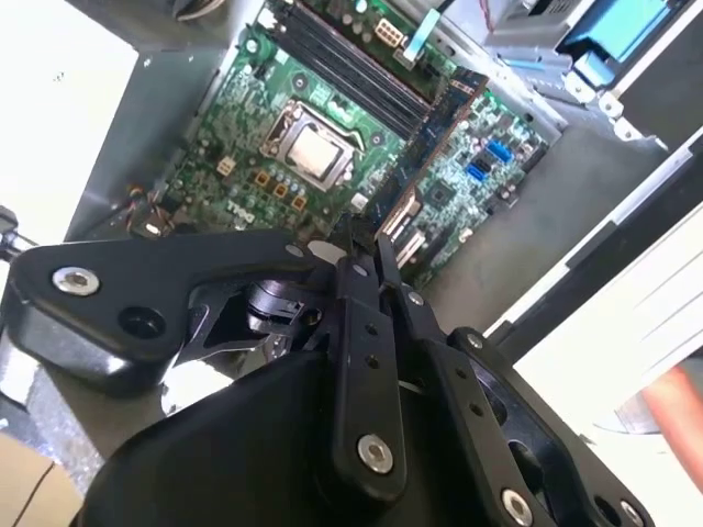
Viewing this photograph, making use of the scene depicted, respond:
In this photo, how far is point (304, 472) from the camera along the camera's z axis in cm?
6.4

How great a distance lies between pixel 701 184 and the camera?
0.206 metres

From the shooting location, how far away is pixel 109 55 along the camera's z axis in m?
0.202

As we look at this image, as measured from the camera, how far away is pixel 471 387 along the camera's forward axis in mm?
86

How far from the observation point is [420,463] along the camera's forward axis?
2.86 inches

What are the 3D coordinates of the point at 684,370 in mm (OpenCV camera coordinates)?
(490, 158, 630)

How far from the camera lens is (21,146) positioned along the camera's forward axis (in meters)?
0.223

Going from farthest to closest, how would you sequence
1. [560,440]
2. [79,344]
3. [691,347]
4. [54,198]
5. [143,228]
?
1. [691,347]
2. [143,228]
3. [54,198]
4. [560,440]
5. [79,344]

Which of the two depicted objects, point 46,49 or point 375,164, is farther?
point 375,164

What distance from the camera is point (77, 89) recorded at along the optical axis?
210 mm

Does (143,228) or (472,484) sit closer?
(472,484)

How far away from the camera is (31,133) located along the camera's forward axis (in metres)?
0.220

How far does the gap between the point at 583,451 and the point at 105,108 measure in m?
0.240

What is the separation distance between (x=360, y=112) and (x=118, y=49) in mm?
188

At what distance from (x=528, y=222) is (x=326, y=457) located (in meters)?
0.300

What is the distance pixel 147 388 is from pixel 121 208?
0.287 meters

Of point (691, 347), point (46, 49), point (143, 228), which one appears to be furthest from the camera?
point (691, 347)

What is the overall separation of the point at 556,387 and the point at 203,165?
43.9 centimetres

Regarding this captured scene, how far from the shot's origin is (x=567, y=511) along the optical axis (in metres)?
0.078

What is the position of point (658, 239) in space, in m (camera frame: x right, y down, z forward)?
(0.157, -0.012, 0.219)

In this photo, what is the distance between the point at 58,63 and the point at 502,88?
0.977 ft

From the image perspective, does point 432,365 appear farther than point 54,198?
No

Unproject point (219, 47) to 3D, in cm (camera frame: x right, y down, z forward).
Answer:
(-9.6, -15.8, 31.7)
